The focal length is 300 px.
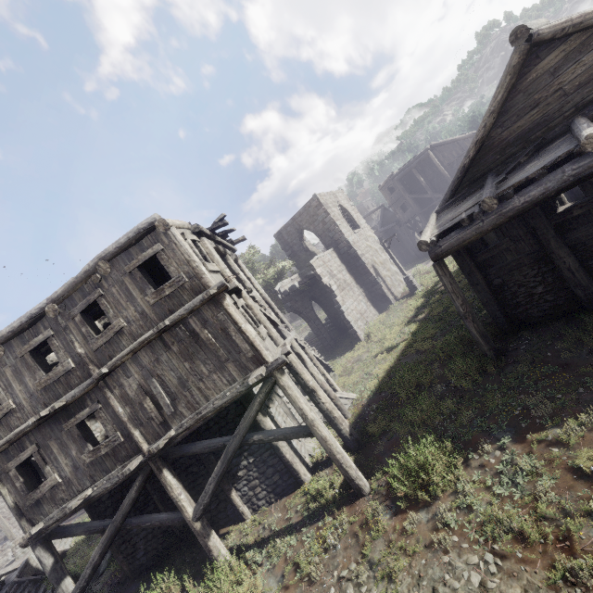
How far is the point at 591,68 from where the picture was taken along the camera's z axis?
7.59 m

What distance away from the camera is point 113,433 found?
906 centimetres

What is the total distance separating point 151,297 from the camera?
8.96m

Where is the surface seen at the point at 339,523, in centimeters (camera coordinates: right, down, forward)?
(118, 618, 809)

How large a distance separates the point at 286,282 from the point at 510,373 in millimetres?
17146

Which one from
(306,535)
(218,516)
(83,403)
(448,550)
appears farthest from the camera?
(218,516)

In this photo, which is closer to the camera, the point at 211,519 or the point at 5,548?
the point at 211,519

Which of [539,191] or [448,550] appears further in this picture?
[539,191]

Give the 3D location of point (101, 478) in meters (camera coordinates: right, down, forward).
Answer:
(-6.12, 5.71, 9.30)

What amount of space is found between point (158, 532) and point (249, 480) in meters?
4.04

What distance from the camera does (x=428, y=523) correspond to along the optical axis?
21.3ft

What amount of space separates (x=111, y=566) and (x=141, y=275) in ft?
43.7

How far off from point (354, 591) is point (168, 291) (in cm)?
856

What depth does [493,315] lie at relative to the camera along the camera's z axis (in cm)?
1129

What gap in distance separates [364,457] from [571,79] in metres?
12.5

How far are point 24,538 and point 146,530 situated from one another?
383 cm

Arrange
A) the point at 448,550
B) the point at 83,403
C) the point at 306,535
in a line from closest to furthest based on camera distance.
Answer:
the point at 448,550, the point at 306,535, the point at 83,403

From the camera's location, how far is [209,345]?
8883mm

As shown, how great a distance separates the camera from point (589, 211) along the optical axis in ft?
28.5

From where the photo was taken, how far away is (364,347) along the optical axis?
20625 millimetres

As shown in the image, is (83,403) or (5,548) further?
(5,548)

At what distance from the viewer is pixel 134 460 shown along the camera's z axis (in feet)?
28.6

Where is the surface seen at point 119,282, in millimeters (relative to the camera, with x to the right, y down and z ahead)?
(-5423, -441, 9109)
